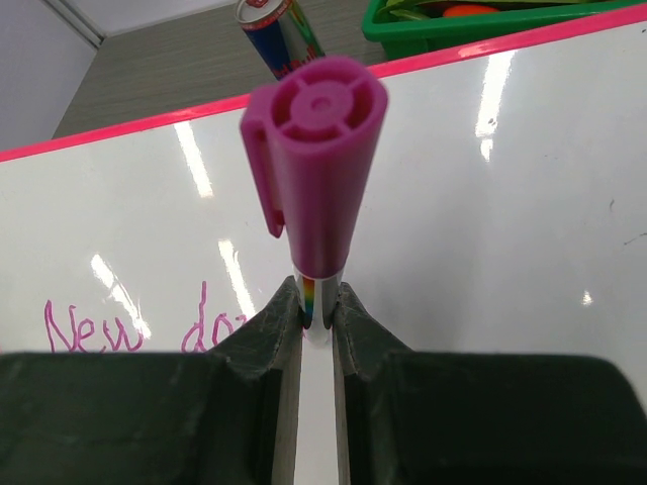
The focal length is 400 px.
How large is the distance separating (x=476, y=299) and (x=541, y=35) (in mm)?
104

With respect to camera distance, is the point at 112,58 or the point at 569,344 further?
the point at 112,58

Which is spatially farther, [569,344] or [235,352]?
[569,344]

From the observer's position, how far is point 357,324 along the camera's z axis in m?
0.10

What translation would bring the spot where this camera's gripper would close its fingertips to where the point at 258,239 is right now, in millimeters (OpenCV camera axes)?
(-29, -19, 43)

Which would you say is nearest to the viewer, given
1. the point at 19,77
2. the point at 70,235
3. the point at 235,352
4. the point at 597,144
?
the point at 235,352

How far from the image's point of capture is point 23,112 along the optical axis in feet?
2.19

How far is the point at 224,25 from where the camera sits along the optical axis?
0.58 meters

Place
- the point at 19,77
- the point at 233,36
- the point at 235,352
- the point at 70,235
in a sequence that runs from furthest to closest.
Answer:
1. the point at 19,77
2. the point at 233,36
3. the point at 70,235
4. the point at 235,352

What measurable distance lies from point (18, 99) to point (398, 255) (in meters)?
0.77

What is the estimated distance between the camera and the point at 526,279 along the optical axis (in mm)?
160

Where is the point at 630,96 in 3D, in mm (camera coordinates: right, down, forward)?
(110, -53, 141)

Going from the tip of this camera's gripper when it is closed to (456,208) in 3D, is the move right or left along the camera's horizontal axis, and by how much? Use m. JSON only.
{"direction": "right", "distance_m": 0.057}

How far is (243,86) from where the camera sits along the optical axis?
0.50 m

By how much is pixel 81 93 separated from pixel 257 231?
0.67 meters

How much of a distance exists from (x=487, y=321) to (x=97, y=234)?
20.7cm

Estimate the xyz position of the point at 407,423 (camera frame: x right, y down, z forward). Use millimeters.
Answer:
(7, 15, 33)

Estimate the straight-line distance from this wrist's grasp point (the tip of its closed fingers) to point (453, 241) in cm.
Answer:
6.1

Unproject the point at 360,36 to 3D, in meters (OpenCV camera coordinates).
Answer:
(0.041, -0.235, 0.451)

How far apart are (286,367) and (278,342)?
0.51 inches

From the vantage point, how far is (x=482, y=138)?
15.7 cm

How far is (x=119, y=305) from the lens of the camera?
0.23 meters

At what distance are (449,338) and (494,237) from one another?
0.05m

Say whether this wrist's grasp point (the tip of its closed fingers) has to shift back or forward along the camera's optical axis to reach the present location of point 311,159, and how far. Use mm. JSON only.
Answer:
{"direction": "back", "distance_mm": 107}

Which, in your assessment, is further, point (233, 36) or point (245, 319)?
point (233, 36)

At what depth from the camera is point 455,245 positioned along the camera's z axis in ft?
0.54

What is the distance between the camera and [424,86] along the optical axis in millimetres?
159
